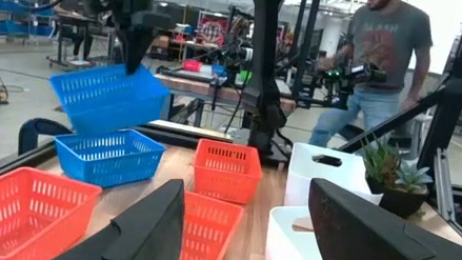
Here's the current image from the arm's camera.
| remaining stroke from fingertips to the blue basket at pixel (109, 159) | 0.37 meters. |
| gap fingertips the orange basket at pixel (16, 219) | 0.40 meters. |
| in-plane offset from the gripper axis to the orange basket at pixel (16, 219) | 0.26 meters to the left and 0.18 meters down. |
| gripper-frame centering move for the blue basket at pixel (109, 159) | 0.18 meters to the left and 0.15 meters down. |
